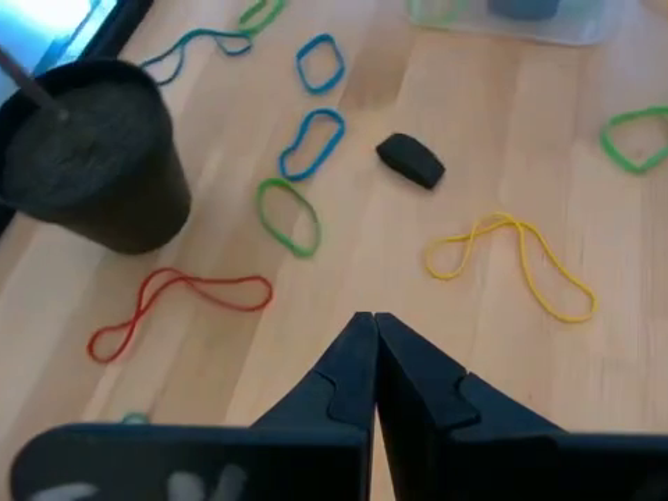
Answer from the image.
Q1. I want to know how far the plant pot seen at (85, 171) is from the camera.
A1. Roughly 10.9 in.

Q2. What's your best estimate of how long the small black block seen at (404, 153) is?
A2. Roughly 2.0 in.

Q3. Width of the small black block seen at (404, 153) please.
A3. Roughly 1.1 in.

